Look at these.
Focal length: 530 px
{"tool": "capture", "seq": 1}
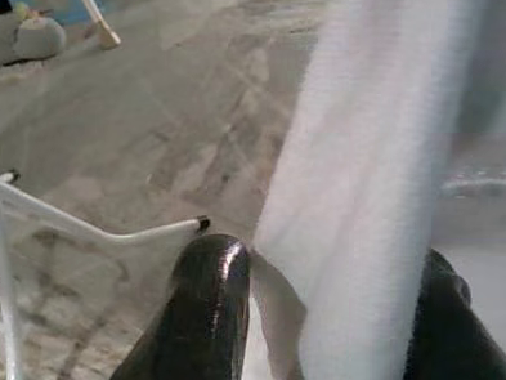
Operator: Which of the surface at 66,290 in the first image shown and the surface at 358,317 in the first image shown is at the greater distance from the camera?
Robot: It would be the surface at 66,290 in the first image shown.
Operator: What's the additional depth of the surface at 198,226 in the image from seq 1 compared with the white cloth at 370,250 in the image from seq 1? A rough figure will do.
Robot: by 103 cm
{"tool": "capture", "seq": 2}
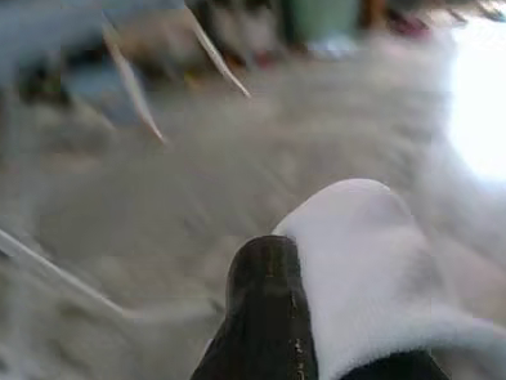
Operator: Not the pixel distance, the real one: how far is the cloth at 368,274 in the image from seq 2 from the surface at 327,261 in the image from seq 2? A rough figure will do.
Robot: Close to 1 cm.
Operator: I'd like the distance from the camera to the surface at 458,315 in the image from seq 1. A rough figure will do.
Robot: Roughly 6 cm.
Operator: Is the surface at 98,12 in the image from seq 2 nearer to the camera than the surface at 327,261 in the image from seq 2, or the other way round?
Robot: The surface at 327,261 in the image from seq 2.
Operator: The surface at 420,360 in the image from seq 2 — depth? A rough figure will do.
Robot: Somewhere near 6 cm.
